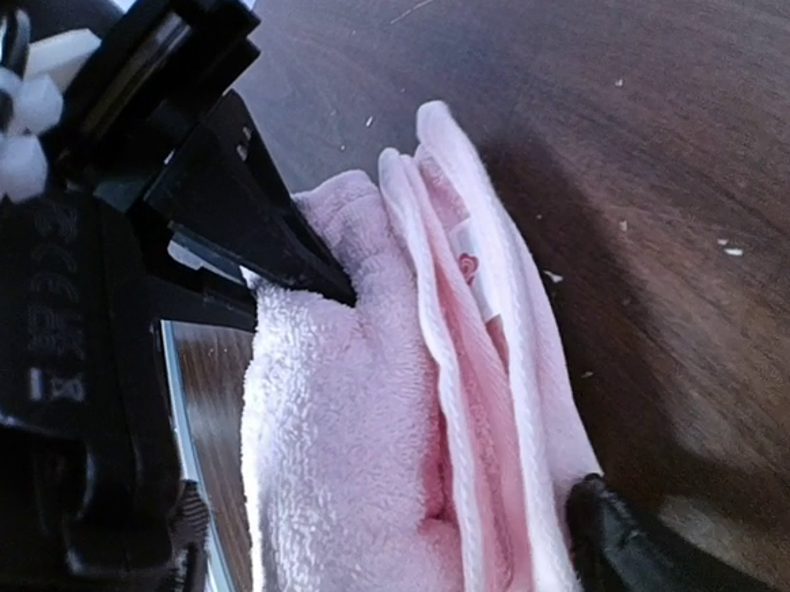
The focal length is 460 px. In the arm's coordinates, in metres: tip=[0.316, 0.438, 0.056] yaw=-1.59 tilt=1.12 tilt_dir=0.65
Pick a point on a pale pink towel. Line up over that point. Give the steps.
Pale pink towel: pixel (342, 435)
Spot straight below the gripper: (388, 510)
Offset right in the image ~ -0.003 m
Offset up in the image ~ 0.017 m
Image right, in the arm's axes = (cos(yaw), sin(yaw)) = (cos(-1.59), sin(-1.59)) = (-0.019, -1.000)
Image up, in the arm's axes = (-sin(yaw), cos(yaw)) = (1.000, -0.019)
Move = offset right * image right + offset up * image up = -0.003 * (-0.019, -1.000) + 0.017 * (1.000, -0.019) = (0.017, 0.003) m
Goal = tip + move = (0.316, 0.438) + (0.017, 0.003) = (0.333, 0.441) m
Distance to move = sqrt(0.017**2 + 0.003**2) = 0.017 m
Lined up before the move (within 0.02 m)? 0.017 < 0.02, so yes
